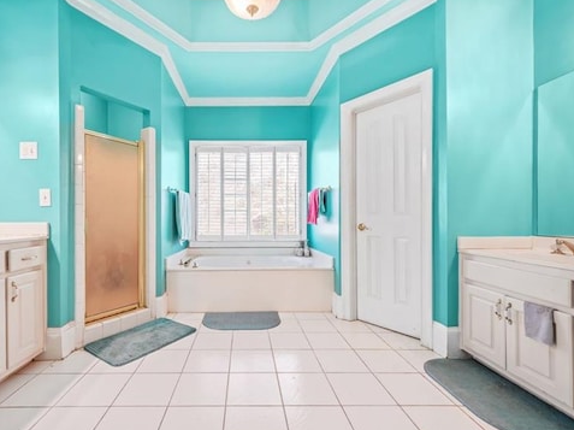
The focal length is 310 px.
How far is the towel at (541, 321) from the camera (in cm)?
159.8
